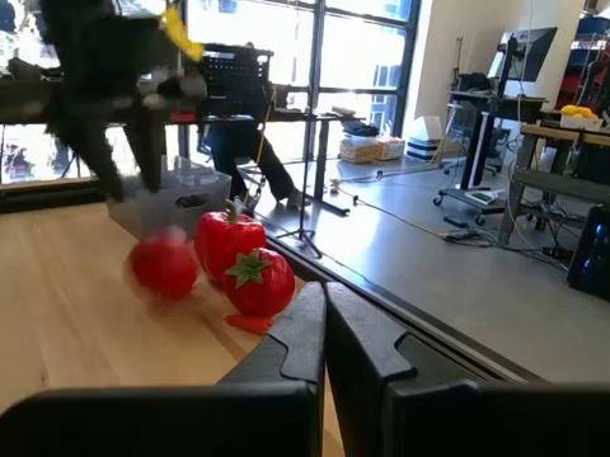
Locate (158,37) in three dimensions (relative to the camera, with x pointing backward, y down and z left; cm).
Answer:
(-30.0, -14.2, 10.9)

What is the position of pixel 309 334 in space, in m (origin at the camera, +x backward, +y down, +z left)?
(-0.073, 0.019, -0.001)

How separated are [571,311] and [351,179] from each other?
2670mm

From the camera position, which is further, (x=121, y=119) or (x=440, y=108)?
(x=440, y=108)

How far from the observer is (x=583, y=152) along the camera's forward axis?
272.8 centimetres

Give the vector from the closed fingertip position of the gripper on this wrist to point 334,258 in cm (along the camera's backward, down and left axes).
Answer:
(-251.4, 17.1, -18.0)

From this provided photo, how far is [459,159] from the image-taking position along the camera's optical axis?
17.763ft

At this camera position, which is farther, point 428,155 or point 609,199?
point 428,155

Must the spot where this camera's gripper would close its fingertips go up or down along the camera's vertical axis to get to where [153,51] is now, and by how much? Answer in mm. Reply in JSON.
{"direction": "up", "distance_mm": 151}

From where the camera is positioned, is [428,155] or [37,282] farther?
[428,155]

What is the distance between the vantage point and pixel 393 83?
5171 millimetres

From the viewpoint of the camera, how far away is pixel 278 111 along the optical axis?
2.696m

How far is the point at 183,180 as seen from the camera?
635mm

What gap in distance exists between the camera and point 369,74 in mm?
4970

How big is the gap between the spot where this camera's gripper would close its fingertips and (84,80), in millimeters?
295

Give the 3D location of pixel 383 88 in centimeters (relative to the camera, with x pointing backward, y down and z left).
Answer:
(-512.0, -173.5, -96.2)

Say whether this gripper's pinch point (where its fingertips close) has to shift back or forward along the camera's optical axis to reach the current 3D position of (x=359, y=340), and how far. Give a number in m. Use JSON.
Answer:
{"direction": "back", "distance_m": 0.036}

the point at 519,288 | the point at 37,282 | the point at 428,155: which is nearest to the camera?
the point at 37,282

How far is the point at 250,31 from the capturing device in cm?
387.5

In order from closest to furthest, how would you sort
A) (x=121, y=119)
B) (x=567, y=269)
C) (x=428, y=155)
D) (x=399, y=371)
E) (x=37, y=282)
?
1. (x=399, y=371)
2. (x=121, y=119)
3. (x=37, y=282)
4. (x=567, y=269)
5. (x=428, y=155)

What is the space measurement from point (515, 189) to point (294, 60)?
2.552 metres

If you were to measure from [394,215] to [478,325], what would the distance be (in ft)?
5.227

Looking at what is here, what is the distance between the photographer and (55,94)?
29.5 centimetres

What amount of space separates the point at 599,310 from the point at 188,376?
252.8 cm

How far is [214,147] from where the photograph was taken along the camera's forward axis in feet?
10.190

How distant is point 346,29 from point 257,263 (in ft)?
15.890

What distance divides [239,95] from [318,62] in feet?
7.618
